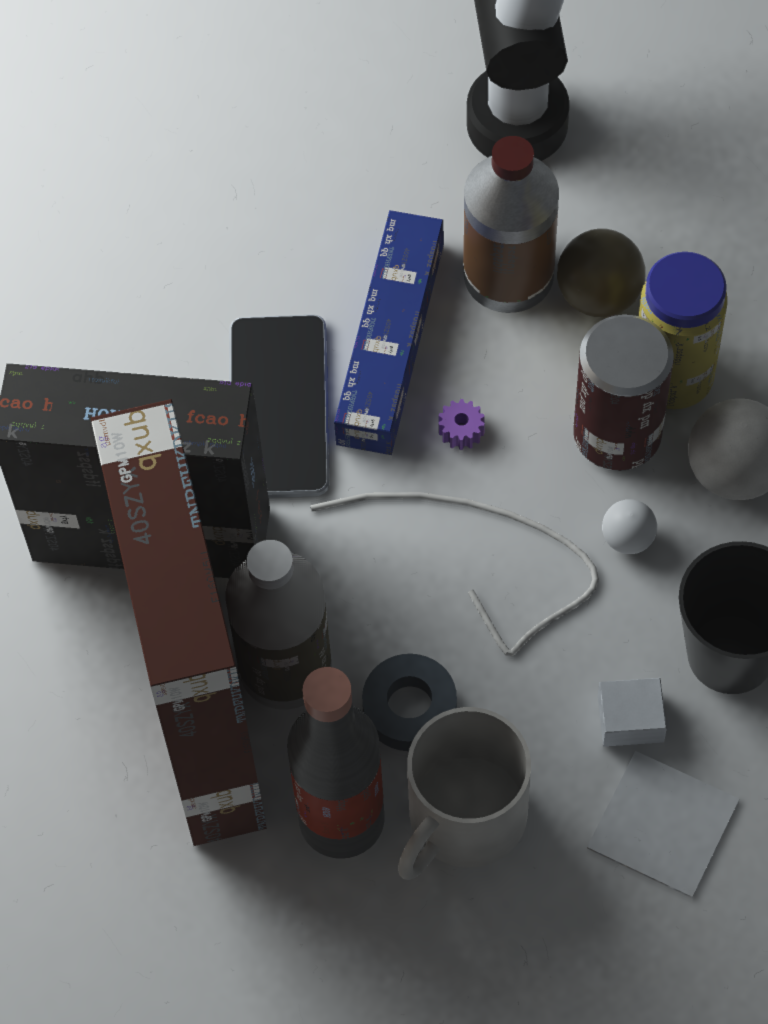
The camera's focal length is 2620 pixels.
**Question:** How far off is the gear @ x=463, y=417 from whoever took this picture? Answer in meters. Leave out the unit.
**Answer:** 1.95

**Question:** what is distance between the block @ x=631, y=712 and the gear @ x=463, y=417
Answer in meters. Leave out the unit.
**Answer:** 0.27

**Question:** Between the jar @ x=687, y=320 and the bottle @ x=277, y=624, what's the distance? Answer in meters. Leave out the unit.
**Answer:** 0.37

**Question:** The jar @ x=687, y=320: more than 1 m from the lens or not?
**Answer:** yes

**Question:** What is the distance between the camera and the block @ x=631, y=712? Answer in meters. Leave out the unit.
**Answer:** 1.83

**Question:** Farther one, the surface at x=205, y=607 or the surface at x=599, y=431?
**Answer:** surface at x=599, y=431

